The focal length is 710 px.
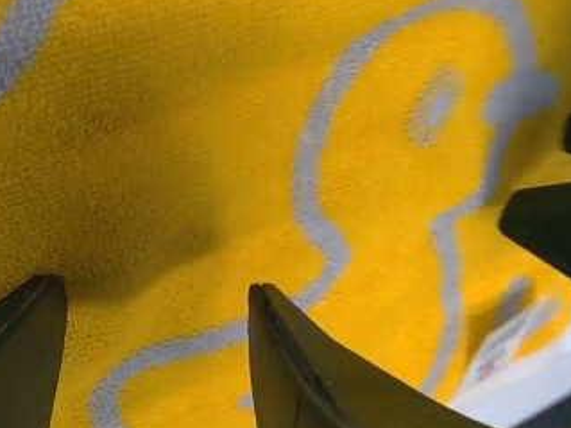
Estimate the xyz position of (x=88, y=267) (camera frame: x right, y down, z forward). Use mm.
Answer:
(-42, 11, 145)

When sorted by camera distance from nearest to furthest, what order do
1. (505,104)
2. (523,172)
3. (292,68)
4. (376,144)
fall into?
(292,68), (376,144), (505,104), (523,172)

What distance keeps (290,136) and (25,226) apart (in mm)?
62

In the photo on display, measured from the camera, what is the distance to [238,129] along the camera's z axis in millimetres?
151

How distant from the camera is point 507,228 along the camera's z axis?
0.668ft

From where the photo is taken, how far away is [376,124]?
175 mm

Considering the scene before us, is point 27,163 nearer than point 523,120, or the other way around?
point 27,163

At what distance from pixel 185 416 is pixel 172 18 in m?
0.112

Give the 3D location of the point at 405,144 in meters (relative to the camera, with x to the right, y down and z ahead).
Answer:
(0.030, -0.018, 0.186)

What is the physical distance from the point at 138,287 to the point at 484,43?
0.104 meters

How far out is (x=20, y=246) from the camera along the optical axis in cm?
13.3

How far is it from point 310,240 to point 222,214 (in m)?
0.031

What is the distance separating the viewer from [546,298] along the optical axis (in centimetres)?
27.5

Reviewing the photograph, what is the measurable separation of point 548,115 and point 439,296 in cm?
6.3

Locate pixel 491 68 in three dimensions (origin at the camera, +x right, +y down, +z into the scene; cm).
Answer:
(5.2, -3.7, 19.0)

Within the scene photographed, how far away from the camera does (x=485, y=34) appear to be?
0.182 m

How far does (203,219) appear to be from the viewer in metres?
0.158

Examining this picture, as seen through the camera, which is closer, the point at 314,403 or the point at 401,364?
the point at 314,403

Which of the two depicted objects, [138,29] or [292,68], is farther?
[292,68]

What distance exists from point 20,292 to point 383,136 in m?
0.097

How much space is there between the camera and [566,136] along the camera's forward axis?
0.741ft

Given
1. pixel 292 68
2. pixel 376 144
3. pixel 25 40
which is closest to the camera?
pixel 25 40

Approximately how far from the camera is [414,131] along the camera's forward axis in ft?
0.609
